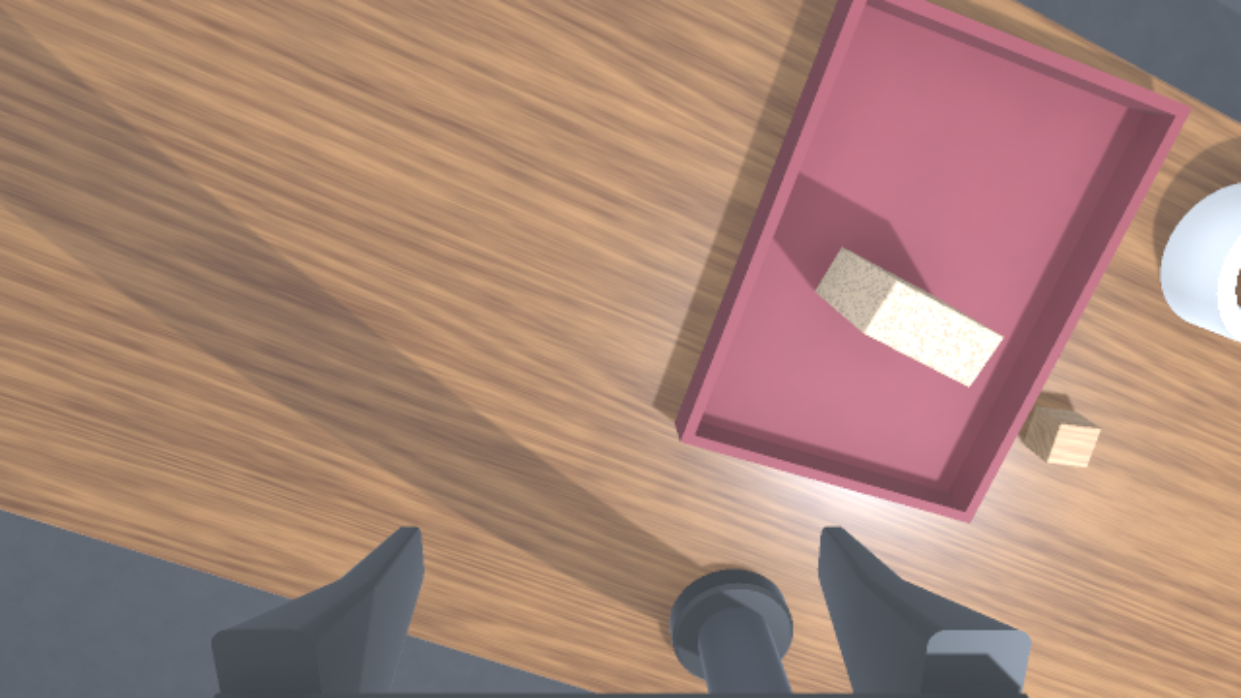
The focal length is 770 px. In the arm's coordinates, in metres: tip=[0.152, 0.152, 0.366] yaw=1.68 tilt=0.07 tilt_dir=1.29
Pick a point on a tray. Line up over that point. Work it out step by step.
Tray: at (945, 208)
Going straight down, the gripper lands at: (585, 221)
Gap right in the picture ~ 0.227 m
Gap up in the picture ~ 0.006 m
Picture right, in the arm's axes = (cos(yaw), sin(yaw)) = (cos(1.68), sin(1.68)) = (-0.109, 0.994)
Picture up, in the arm's axes = (-sin(yaw), cos(yaw)) = (-0.994, -0.109)
Move = gap right * picture right + gap up * picture up = 0.227 * (-0.109, 0.994) + 0.006 * (-0.994, -0.109) = (-0.031, 0.225) m
Goal = tip + move = (0.152, 0.152) + (-0.031, 0.225) = (0.121, 0.377) m
Distance to move = sqrt((-0.031)**2 + 0.225**2) = 0.227 m
Already lined up (within 0.02 m)? 0.227 >= 0.02, so no
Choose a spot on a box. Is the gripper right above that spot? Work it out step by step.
Box: at (908, 318)
Going straight down, the gripper lands at: (585, 221)
Gap right in the picture ~ 0.172 m
Gap up in the picture ~ -0.039 m
Picture right, in the arm's axes = (cos(yaw), sin(yaw)) = (cos(1.68), sin(1.68)) = (-0.109, 0.994)
Picture up, in the arm's axes = (-sin(yaw), cos(yaw)) = (-0.994, -0.109)
Move = gap right * picture right + gap up * picture up = 0.172 * (-0.109, 0.994) + (-0.039) * (-0.994, -0.109) = (0.020, 0.175) m
Goal = tip + move = (0.152, 0.152) + (0.020, 0.175) = (0.172, 0.327) m
Distance to move = sqrt(0.020**2 + 0.175**2) = 0.176 m
Lined up (within 0.02 m)? 0.176 >= 0.02, so no
